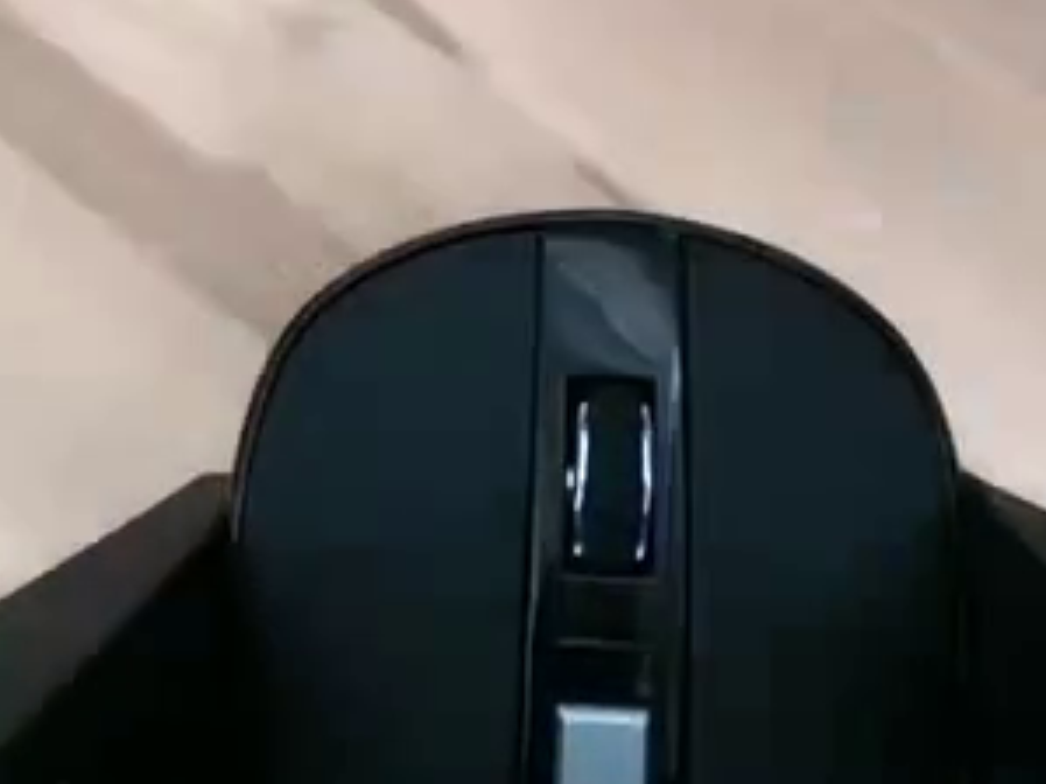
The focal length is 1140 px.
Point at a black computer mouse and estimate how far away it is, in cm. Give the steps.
Position in the image: (596, 544)
Edges: (239, 588), (956, 588)
Size in the image = 956 - 239 = 717 px
True size ≈ 6.1 cm
Depth = focal length · true size / size in the image = 1140 · 6.1 / 717 = 9.7 cm
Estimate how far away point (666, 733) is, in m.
0.09
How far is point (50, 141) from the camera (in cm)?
20.1
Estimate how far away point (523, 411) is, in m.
0.10
